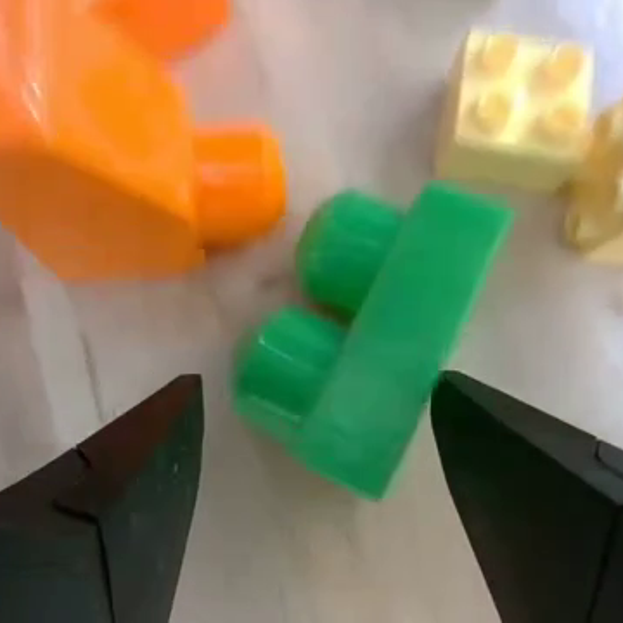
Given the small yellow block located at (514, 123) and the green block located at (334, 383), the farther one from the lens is the small yellow block.
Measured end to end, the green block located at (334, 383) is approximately 5.7 centimeters.
